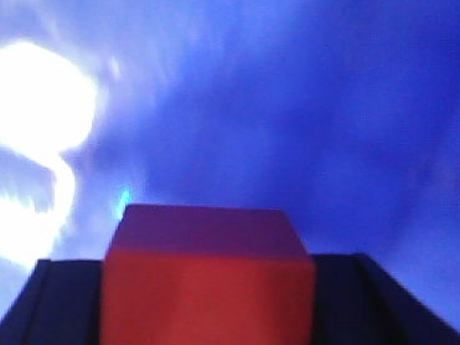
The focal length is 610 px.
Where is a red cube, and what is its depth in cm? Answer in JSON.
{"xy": [207, 322], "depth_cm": 9.8}
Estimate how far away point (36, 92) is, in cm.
15.6
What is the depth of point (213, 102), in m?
0.175
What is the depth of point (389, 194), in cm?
18.8
